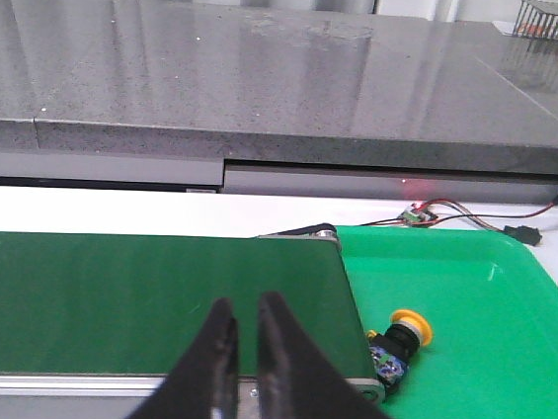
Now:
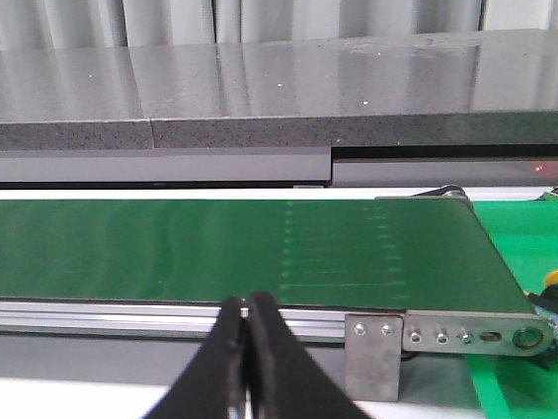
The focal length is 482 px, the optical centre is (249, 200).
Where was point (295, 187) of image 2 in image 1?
[188, 191]
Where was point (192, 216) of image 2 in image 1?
[78, 255]
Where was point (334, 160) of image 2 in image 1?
[226, 167]
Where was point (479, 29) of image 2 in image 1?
[373, 12]
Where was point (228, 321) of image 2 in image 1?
on the gripper
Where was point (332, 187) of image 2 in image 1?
[224, 192]
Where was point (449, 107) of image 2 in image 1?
[333, 127]
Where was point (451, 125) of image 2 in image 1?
[333, 147]
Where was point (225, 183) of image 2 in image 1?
[117, 183]
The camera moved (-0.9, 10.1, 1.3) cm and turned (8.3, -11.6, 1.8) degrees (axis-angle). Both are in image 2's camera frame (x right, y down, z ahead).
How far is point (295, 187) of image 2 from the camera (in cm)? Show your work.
In image 1: (188, 191)
Lens distortion: small
With the camera's turn undone = (188, 191) rotated by (-8.3, 11.6, -1.8) degrees = (287, 262)
Disparity in y = 262 - 187 = 75 px
Pixels from centre = 262 - 200 = 62 px
Depth = (focal length × move down - pixels from centre × move ahead) / disparity = (482 × 10.1 - 62 × 1.3) / 75 = (4868.2 - 80.6) / 75 = 4787.6 / 75 = 63.8 cm
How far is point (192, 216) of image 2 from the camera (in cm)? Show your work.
In image 1: (78, 255)
Lens distortion: small
With the camera's turn undone = (78, 255) rotated by (-8.3, 11.6, -1.8) degrees = (182, 327)
Disparity in y = 327 - 216 = 111 px
Pixels from centre = 327 - 200 = 127 px
Depth = (focal length × move down - pixels from centre × move ahead) / disparity = (482 × 10.1 - 127 × 1.3) / 111 = (4868.2 - 165.1) / 111 = 4703.1 / 111 = 42.4 cm
